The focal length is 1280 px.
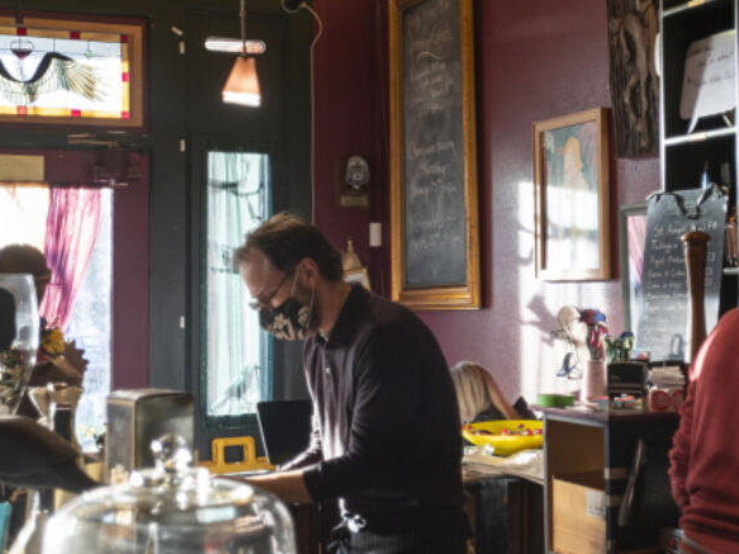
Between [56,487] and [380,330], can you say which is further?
[380,330]

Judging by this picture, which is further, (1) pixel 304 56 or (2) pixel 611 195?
(1) pixel 304 56

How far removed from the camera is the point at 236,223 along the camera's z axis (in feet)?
19.7

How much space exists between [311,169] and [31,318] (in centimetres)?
363

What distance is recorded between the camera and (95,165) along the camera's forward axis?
5.80 metres

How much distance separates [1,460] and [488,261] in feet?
11.5

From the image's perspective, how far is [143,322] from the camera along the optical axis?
5.88 meters

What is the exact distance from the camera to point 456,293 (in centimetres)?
529

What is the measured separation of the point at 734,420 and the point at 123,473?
109 cm

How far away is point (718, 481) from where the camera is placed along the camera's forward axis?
231 centimetres

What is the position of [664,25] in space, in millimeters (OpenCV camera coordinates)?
(824, -701, 3504)

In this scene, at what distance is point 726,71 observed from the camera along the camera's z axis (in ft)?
11.0

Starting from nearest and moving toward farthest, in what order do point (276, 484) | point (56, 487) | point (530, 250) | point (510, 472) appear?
1. point (56, 487)
2. point (276, 484)
3. point (510, 472)
4. point (530, 250)

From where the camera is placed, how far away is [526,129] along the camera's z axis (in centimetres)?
484

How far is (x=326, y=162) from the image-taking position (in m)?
6.14

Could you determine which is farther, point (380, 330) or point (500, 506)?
point (500, 506)

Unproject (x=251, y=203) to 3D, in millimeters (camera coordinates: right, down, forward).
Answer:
(-549, -345, 6046)

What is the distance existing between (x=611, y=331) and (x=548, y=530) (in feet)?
3.63

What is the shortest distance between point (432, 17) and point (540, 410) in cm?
256

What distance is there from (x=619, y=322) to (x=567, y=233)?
1.44ft

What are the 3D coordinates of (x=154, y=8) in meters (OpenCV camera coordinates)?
(-0.97, -1.22, 5.88)

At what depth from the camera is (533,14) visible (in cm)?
478

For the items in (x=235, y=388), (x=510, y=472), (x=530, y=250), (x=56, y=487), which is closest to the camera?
(x=56, y=487)
